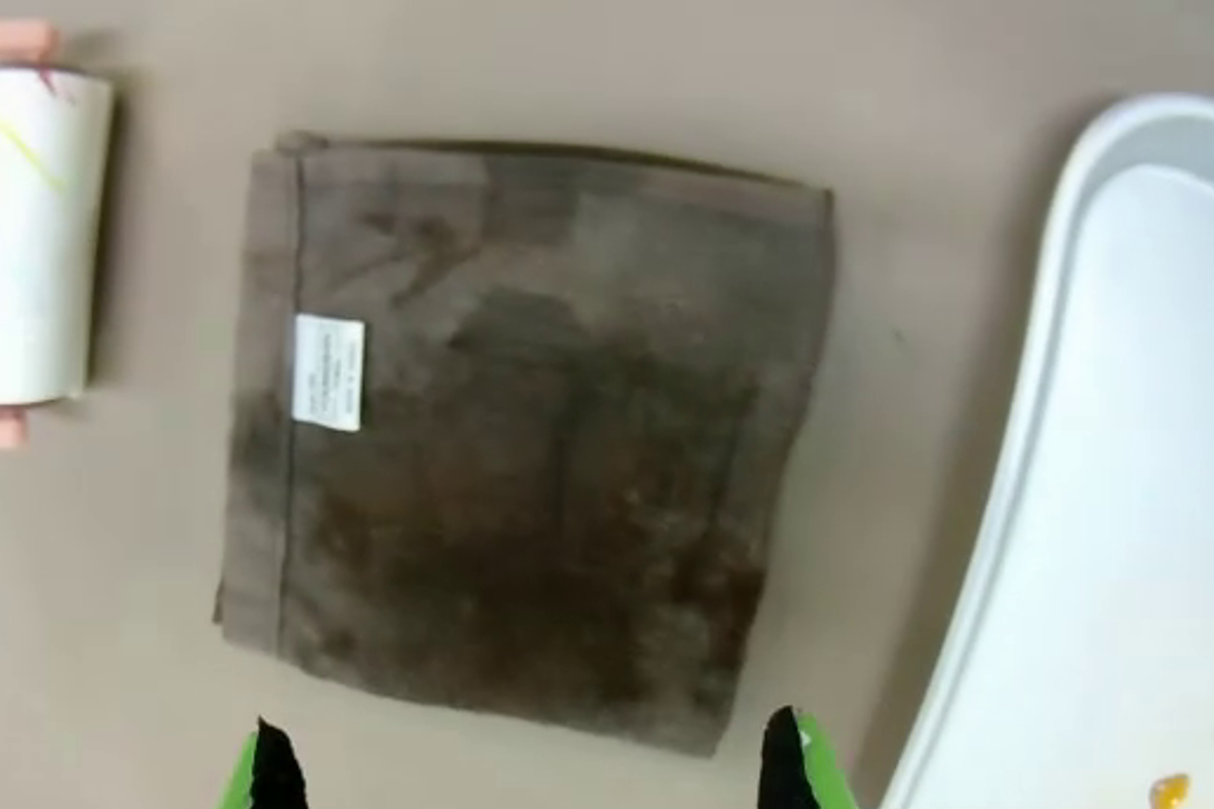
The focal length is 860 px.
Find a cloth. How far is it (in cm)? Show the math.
Location: (532, 502)
Endpoints: (237, 373), (785, 476)
Span in the image = √((785 − 237)² + (476 − 373)²) = 558 px
Physical span ≈ 16.0 cm
Distance from the camera = focal length × physical span / span in the image = 860 × 16.0 / 558 = 24.7 cm
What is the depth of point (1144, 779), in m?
0.207
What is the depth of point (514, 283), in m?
0.223
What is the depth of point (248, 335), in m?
0.245
